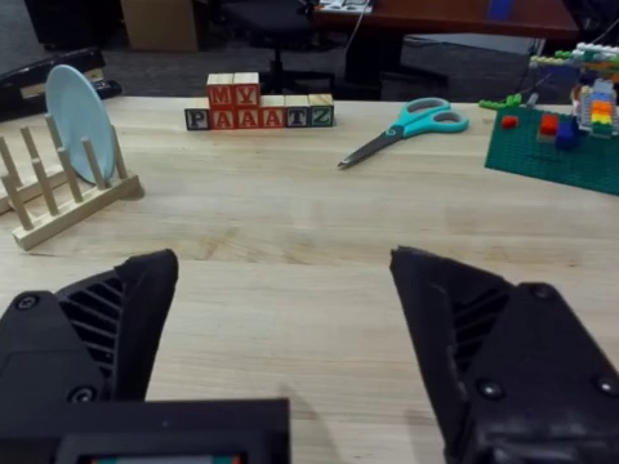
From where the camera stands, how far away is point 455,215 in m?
0.456

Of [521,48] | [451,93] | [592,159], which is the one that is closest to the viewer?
[592,159]

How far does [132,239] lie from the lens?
41.8 cm

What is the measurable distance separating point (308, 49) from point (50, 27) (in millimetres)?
1661

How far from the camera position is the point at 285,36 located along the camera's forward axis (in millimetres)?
1994

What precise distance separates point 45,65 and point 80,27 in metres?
2.812

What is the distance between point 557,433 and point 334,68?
2937mm

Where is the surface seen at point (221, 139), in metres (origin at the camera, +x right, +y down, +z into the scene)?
(-0.105, -0.110, 0.554)

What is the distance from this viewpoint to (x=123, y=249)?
16.05 inches

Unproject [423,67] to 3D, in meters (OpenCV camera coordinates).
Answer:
(0.694, -1.008, 2.918)

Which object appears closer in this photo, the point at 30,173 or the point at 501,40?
the point at 30,173

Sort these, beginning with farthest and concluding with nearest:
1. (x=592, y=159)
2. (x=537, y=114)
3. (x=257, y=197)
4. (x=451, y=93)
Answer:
(x=451, y=93)
(x=537, y=114)
(x=592, y=159)
(x=257, y=197)

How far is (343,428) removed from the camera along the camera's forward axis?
0.295 m

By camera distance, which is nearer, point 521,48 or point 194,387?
point 194,387

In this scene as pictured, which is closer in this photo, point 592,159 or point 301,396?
point 301,396

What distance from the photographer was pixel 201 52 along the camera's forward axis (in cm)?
303.6

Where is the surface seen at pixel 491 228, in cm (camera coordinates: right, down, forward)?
(16.6, -0.3, 44.3)

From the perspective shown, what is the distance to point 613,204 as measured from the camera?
0.476 metres

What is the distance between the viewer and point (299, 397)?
309 mm

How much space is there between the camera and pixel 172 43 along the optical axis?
297.4 cm

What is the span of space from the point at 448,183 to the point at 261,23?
1.704 metres

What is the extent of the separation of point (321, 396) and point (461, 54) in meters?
3.202

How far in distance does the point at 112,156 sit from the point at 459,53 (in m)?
3.125
